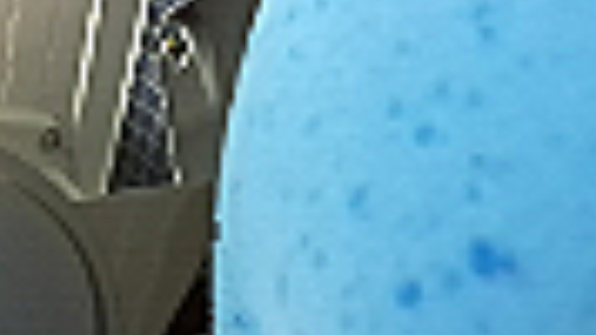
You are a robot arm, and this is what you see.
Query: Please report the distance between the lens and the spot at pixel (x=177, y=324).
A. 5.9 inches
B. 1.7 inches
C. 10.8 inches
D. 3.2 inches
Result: C.
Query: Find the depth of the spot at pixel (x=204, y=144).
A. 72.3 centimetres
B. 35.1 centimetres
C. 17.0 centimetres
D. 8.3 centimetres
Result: A.
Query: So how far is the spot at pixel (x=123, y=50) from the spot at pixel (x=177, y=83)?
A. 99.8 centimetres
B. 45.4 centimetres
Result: B.
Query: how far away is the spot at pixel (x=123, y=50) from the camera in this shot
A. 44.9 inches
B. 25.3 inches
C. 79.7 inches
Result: A.
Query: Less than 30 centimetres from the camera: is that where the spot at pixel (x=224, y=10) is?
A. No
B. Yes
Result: A.
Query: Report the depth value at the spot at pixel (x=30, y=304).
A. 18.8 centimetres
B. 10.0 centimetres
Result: A.
